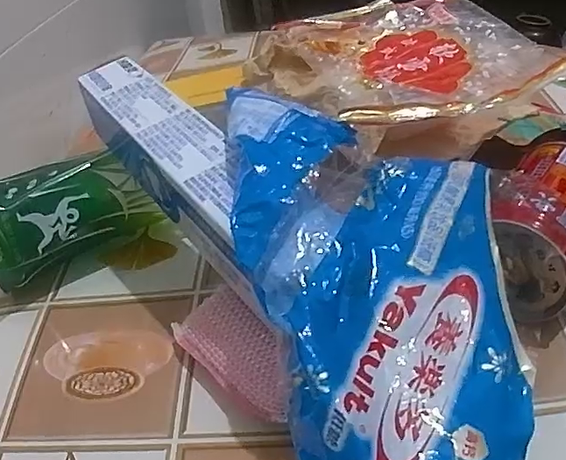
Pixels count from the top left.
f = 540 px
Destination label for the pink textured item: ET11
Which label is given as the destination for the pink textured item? ET11
Find the distance between the blue Yakult bag at <403, 375> and the camera. Roughly is fine. Write numbers in words. Sixteen centimetres
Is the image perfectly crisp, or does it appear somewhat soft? It appears somewhat soft.
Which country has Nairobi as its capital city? Kenya
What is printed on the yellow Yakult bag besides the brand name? The Yakult bag is blue rather than yellow, and it also bears Chinese characters and small white flowers.
What depth does the camera see the green can at <54, 222> at? Roughly is fine. Write numbers in words. Thirty centimetres
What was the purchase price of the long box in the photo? The photo cannot show that.
